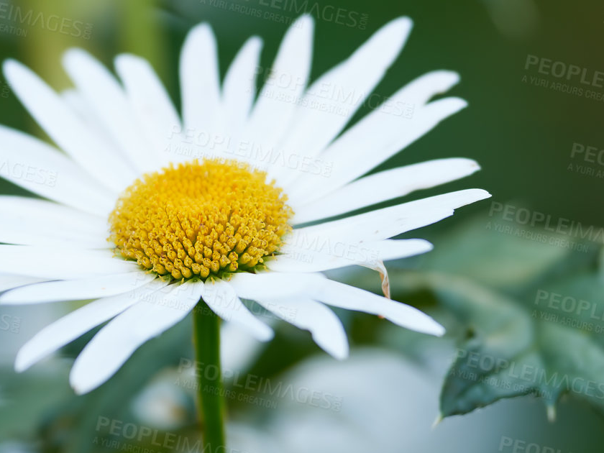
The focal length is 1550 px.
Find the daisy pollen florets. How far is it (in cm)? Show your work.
Pixel: (200, 220)
Edge pixels: (111, 228), (292, 210)
Size in pixels = sqrt((292 - 111)^2 + (228 - 210)^2) = 182 px
True size: about 1.8 cm
Distance = focal length * true size / size in pixels = 1550 * 1.8 / 182 = 15.3 cm
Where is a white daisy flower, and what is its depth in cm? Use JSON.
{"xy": [194, 195], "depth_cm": 15.8}
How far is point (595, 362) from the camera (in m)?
0.152
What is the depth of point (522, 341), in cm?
15.7
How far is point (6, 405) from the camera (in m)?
0.174
